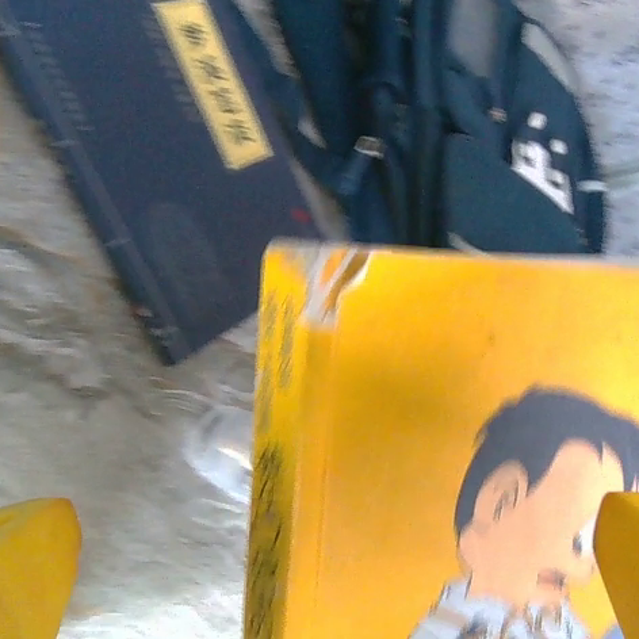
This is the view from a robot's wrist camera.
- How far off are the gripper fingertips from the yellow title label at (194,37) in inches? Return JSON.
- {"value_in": 11.3}
